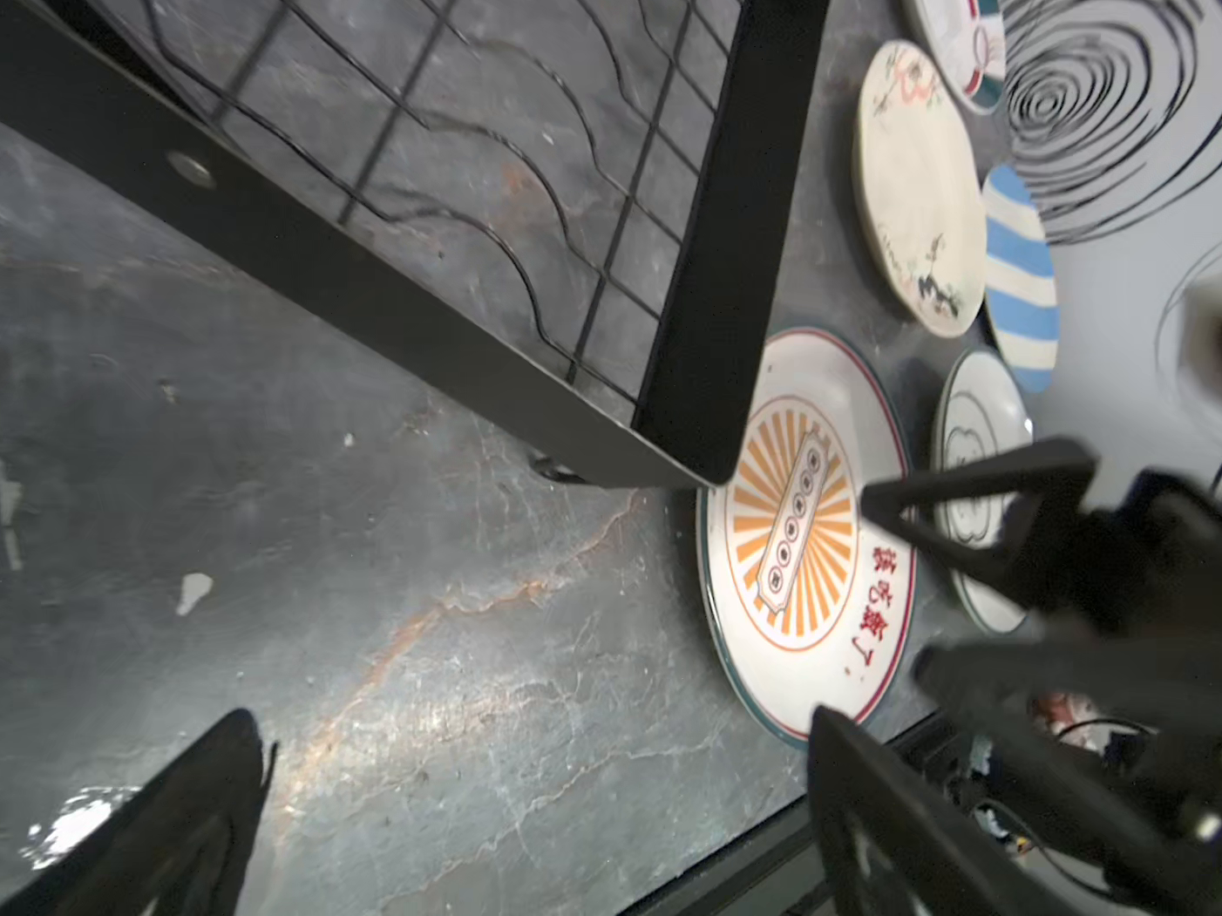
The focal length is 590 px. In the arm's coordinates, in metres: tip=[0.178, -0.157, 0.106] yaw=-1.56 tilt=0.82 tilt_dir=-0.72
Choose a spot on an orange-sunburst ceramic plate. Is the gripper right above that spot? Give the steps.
Orange-sunburst ceramic plate: at (807, 580)
Spot straight below the gripper: (332, 613)
Gap right in the picture: about 0.251 m
Gap up in the picture: about -0.017 m (measured in the arm's xy plane; from this camera angle, the point appears above the landing spot)
Picture right, in the arm's axes = (cos(yaw), sin(yaw)) = (cos(-1.56), sin(-1.56)) = (0.011, -1.000)
Picture up, in the arm's axes = (-sin(yaw), cos(yaw)) = (1.000, 0.011)
Move = gap right * picture right + gap up * picture up = 0.251 * (0.011, -1.000) + (-0.017) * (1.000, 0.011) = (-0.014, -0.251) m
Goal = tip + move = (0.178, -0.157) + (-0.014, -0.251) = (0.164, -0.408) m
Distance to move = sqrt((-0.014)^2 + (-0.251)^2) = 0.251 m
Lined up (within 0.02 m)? 0.251 >= 0.02, so no
